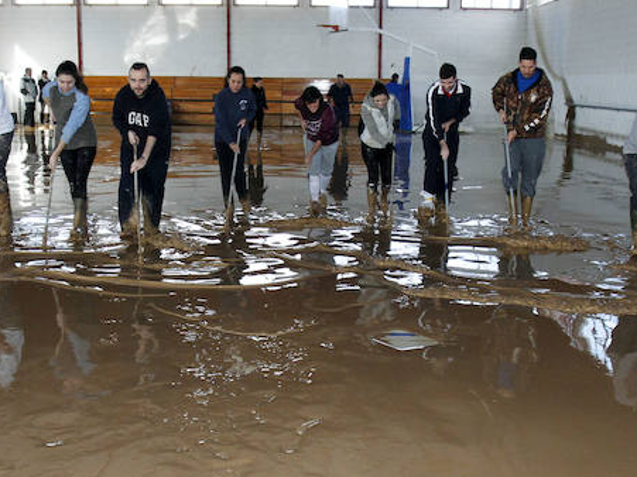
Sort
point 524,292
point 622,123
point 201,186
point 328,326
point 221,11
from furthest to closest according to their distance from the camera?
1. point 221,11
2. point 622,123
3. point 201,186
4. point 524,292
5. point 328,326

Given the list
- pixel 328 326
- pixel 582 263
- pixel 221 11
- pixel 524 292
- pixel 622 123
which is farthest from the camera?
pixel 221 11

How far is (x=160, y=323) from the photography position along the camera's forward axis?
18.0 feet

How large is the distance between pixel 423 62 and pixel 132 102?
24583 mm

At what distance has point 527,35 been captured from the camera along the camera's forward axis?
103 ft

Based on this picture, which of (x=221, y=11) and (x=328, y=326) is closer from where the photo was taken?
(x=328, y=326)

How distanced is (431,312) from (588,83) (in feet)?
68.8

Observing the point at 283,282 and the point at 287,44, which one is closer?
the point at 283,282

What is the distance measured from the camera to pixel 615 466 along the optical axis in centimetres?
348

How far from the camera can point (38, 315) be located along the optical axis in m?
5.65

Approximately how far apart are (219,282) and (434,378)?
2.64m

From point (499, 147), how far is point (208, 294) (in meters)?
17.7

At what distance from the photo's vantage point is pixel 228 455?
3.46 m

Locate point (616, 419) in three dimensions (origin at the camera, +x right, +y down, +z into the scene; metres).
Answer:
(1.41, 0.86, 3.98)

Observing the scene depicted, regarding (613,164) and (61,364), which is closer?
(61,364)

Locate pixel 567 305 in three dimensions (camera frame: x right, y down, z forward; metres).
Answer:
(1.79, 0.49, 6.09)

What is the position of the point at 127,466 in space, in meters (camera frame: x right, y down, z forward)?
(-0.77, 0.92, 3.34)

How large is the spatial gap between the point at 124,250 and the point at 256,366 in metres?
3.66

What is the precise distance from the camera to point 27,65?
31.9 metres

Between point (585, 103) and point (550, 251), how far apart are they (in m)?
18.3

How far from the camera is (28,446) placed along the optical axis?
3510 millimetres

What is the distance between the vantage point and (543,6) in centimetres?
2972

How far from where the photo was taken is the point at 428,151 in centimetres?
975
